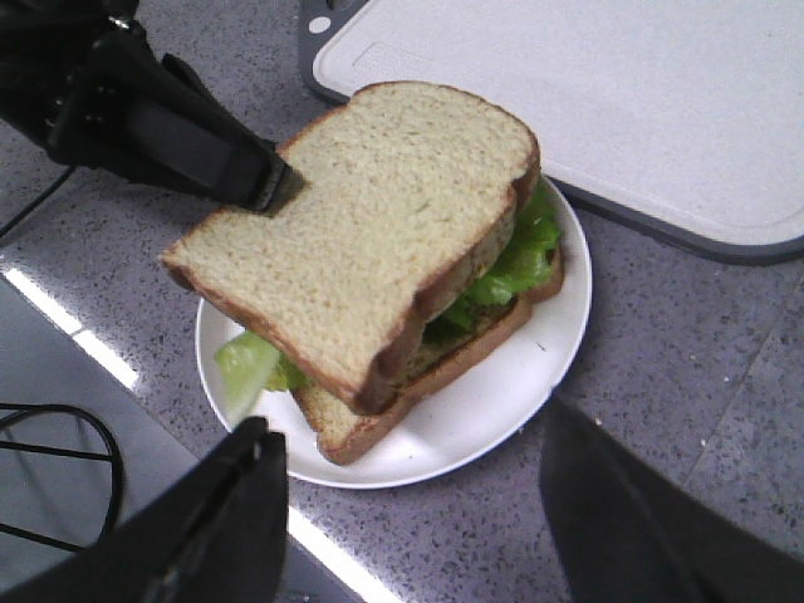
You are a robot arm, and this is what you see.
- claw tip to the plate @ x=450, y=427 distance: 14.3 cm
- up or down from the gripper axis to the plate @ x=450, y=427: down
